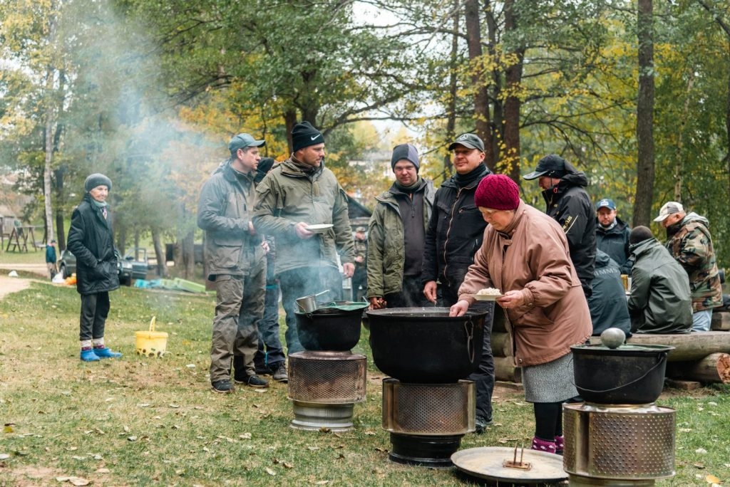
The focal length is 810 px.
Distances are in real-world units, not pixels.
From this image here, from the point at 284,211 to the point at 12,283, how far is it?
12357 mm

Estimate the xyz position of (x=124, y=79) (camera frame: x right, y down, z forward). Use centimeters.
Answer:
(-601, -410, 2027)

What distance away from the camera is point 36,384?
6.80 m

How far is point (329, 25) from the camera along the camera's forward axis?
16.6 meters

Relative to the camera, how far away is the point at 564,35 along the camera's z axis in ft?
54.1

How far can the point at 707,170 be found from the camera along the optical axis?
19984 millimetres

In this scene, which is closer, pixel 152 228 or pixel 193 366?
pixel 193 366

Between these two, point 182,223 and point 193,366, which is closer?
point 193,366

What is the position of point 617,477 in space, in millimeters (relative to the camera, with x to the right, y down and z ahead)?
(1125, 1045, 3623)

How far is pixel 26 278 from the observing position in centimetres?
2111

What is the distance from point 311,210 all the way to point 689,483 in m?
3.50

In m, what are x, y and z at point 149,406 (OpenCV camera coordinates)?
(-1.64, 1.24, 6.16)

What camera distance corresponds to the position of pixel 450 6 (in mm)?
17000

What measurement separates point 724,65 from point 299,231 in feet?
51.0

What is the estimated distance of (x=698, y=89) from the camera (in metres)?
19.7

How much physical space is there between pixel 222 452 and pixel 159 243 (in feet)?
103

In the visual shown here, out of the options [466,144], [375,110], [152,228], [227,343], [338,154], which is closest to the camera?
[466,144]

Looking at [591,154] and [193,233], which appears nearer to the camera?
[591,154]

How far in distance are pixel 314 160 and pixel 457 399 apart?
104 inches

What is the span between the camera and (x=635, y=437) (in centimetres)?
362

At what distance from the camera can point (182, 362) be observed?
851 cm

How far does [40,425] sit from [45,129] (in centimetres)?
2700

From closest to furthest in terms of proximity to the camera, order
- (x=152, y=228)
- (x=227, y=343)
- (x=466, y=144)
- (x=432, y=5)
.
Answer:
(x=466, y=144) < (x=227, y=343) < (x=432, y=5) < (x=152, y=228)
